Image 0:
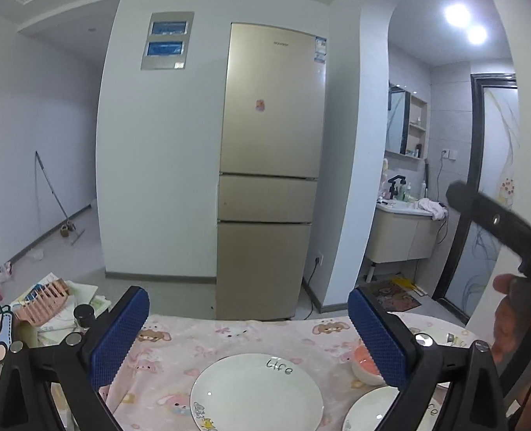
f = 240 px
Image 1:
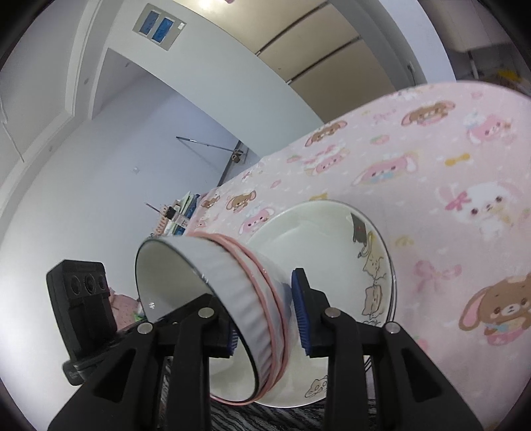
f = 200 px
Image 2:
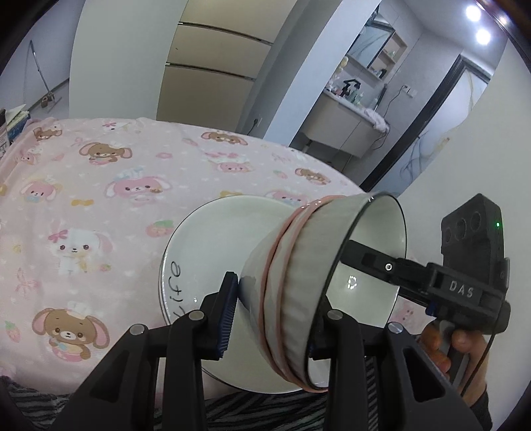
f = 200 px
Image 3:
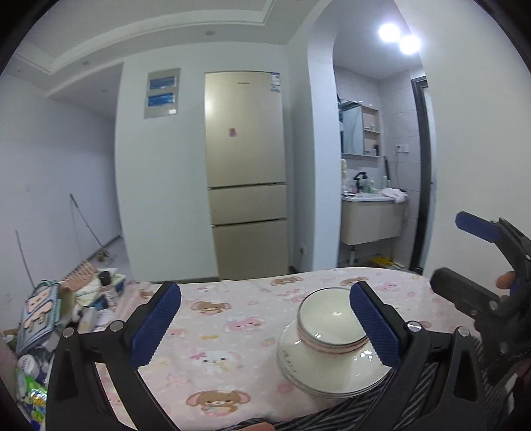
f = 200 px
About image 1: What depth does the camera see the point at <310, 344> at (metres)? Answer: 0.06m
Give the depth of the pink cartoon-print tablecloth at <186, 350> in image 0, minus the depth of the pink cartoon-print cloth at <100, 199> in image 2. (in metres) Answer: 0.20m
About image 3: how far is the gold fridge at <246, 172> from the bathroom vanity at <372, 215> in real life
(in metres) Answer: 1.21m
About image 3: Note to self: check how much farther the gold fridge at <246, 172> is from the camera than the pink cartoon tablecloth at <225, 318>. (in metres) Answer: 0.87m
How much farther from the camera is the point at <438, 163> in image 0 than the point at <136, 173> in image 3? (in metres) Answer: 0.30m
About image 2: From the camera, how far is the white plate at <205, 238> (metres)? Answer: 0.20m
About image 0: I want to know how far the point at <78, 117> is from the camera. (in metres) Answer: 2.39m
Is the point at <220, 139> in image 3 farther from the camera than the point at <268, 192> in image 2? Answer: yes
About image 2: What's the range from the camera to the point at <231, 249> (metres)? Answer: 0.22m
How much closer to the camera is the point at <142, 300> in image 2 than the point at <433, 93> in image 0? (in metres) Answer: 1.63m
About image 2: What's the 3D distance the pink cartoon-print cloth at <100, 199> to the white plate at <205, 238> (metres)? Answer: 0.16m
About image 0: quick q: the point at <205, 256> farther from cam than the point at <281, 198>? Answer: yes
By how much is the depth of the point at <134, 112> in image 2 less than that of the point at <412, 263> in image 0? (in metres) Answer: 1.00m
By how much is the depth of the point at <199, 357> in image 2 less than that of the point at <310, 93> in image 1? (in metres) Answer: 0.92m
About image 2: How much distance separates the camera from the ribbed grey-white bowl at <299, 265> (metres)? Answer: 0.08m
